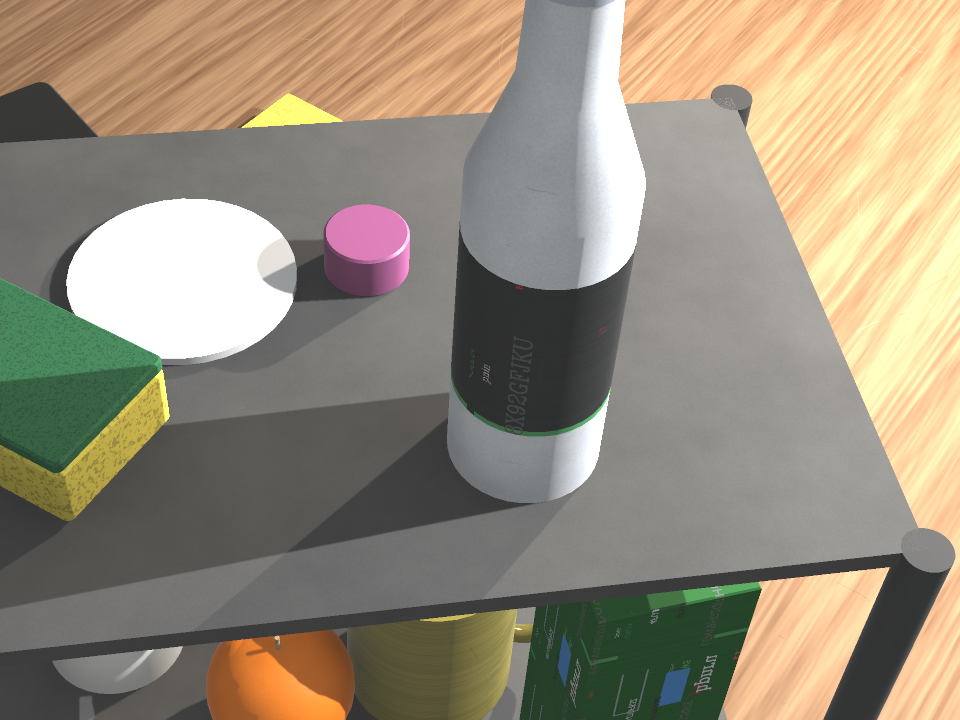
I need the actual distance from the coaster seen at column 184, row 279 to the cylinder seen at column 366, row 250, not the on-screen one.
I get 78 mm.
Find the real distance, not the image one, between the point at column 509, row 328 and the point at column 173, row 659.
I get 428 mm.
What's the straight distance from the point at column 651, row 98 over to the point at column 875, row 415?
About 352 mm.
